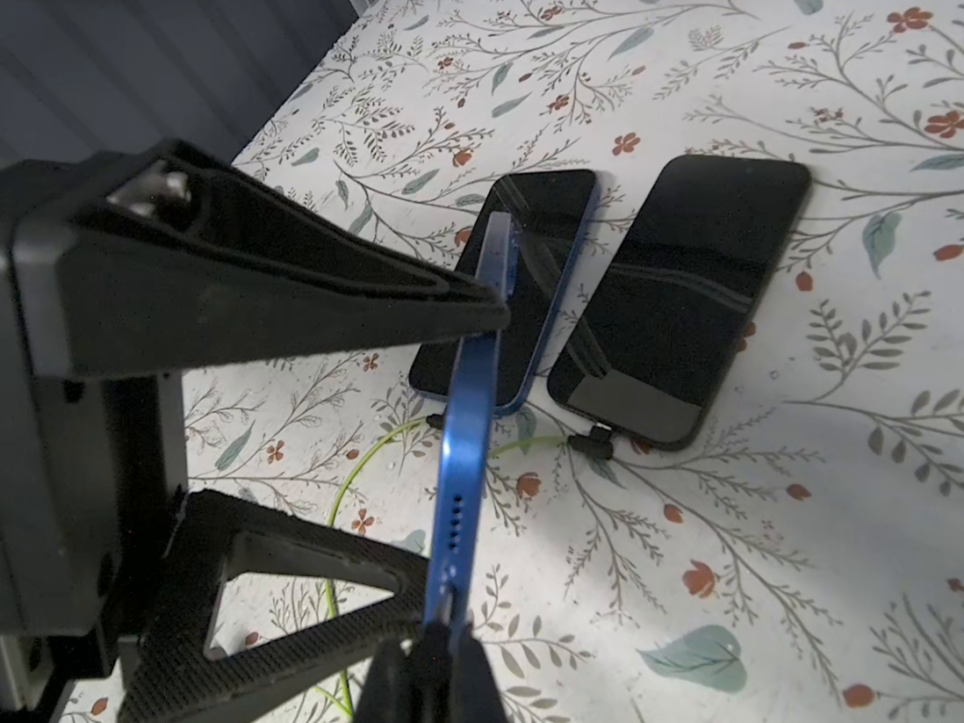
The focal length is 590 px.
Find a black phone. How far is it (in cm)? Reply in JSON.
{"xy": [653, 339], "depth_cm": 26.9}
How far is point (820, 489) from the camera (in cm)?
21.3
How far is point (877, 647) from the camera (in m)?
0.18
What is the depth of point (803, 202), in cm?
27.7
